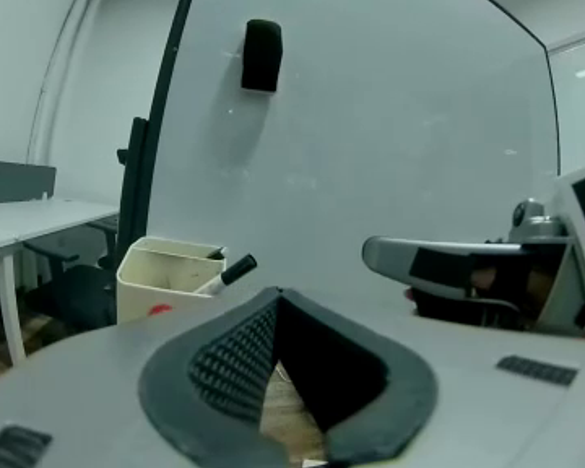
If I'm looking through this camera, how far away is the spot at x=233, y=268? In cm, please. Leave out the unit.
25.5
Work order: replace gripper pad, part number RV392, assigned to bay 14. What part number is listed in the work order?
RV392
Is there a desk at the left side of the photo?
Yes, a white desk is partly visible on the left.
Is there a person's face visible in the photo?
No, there isn't.
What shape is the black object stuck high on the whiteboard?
It is roughly rectangular with rounded upper corners.
